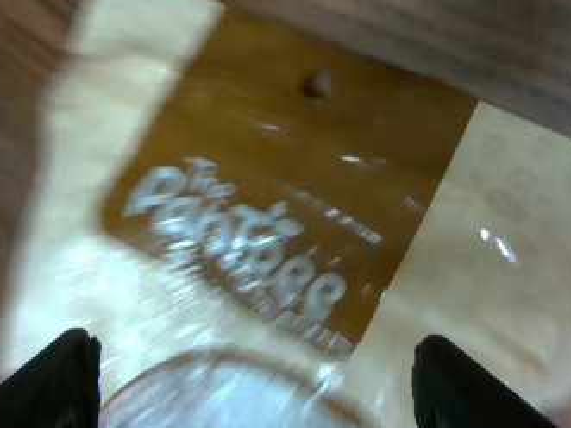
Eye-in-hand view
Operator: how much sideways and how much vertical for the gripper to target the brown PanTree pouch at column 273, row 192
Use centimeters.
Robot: Right 0.0 cm / up 1.1 cm.
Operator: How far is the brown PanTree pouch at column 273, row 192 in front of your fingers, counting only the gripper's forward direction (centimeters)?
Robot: Approximately 4.0 cm.
